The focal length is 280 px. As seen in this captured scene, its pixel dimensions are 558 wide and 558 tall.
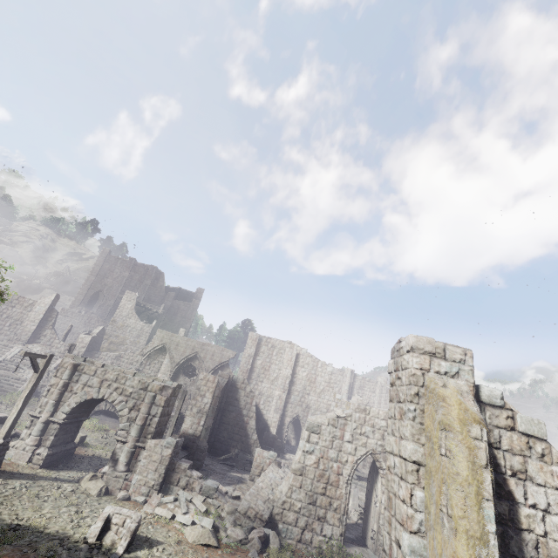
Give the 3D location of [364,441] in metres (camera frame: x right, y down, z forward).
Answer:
(4.20, 7.96, 13.66)

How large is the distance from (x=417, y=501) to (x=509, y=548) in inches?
70.8

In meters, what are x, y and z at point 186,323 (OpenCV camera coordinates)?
(-18.15, 8.78, 54.53)

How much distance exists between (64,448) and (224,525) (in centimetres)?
928

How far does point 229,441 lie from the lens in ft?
73.7

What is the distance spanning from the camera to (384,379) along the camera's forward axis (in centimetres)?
4203

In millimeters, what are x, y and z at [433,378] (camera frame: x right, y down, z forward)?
(3250, 2097, 5859)

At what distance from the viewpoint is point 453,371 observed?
6074 millimetres

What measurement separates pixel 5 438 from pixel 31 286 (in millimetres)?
68992

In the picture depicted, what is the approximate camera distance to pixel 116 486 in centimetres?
1277

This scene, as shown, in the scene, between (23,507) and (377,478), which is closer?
(23,507)

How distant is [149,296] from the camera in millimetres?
54375

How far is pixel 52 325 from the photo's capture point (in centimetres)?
3161

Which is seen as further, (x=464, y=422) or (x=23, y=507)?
(x=23, y=507)

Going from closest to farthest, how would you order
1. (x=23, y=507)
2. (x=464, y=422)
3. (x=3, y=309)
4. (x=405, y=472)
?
(x=464, y=422) < (x=405, y=472) < (x=23, y=507) < (x=3, y=309)

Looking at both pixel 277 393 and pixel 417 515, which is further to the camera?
pixel 277 393

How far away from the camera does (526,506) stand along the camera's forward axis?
17.4 feet

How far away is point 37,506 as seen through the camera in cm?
1015

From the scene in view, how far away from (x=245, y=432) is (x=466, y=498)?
2110cm

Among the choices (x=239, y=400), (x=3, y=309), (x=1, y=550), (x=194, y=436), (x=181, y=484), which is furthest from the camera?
(x=3, y=309)

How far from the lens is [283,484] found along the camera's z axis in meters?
13.5

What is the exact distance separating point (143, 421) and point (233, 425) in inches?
420

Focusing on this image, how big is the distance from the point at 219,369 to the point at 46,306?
20.8 m
